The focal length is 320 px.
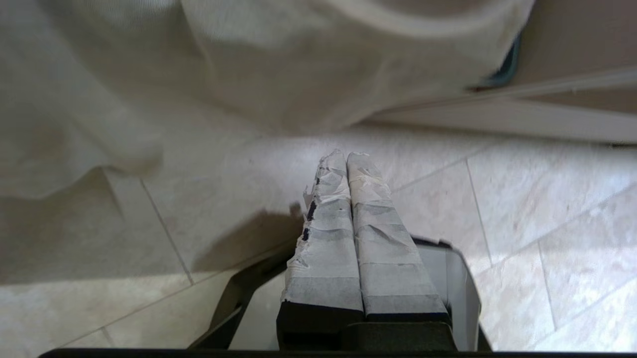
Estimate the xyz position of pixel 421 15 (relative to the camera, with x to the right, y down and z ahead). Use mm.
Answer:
(64, -107, 205)

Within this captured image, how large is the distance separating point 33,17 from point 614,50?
1.147ft

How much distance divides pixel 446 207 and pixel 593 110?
0.462 m

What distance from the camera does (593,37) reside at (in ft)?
0.728

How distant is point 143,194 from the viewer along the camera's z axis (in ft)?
2.010

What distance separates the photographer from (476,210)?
0.846m

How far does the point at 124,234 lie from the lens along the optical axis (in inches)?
24.12

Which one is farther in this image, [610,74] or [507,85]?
[507,85]

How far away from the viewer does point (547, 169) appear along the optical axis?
89.8 cm

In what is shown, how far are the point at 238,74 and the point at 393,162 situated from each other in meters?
0.567

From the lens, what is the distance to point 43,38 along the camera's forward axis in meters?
0.188

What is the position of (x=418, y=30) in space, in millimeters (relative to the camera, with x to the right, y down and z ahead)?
(63, -99, 208)

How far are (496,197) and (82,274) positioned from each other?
3.136 ft

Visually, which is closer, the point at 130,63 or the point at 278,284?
the point at 130,63

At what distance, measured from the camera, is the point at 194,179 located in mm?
636

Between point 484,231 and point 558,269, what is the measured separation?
0.324 metres

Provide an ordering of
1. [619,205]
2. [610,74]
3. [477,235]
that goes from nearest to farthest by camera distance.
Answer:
[610,74], [477,235], [619,205]

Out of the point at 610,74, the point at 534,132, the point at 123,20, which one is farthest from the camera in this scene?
the point at 534,132

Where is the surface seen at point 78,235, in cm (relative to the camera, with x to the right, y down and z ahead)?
(-44.4, 9.4, 59.0)

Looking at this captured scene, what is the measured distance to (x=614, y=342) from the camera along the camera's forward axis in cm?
109.1

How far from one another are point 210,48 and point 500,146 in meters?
0.825

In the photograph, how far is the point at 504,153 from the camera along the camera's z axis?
844 millimetres
